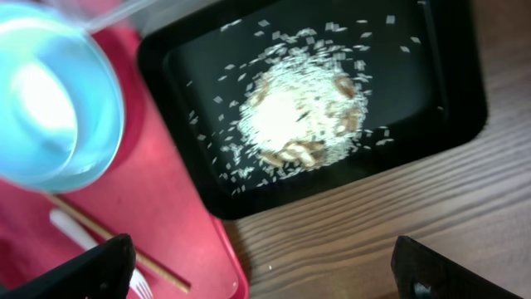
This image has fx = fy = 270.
### Is the red tray at [143, 200] found on the right side of the jaws from the camera's view? Answer in JSON.
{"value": false}

### Does reaching the chopstick mean moving the hand left or right? Answer in JSON.
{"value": "left"}

### Looking at the image, how far left or right of the fingertips is the black tray at [426, 100]? Report lengths in cm. Answer in JSON. Use signs: + is right.
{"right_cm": 16.1}

### How far ahead, along the approach direction, is the red tray at [143, 200] from the gripper fingers? Report lengths in cm. Answer in JSON.
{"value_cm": 18.5}

### Give the up/down error between the gripper's forward axis and the black tray at [426, 100], measured in the wrist camera view. Report lengths in cm. Answer in JSON. Count down as positive.
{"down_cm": -0.5}

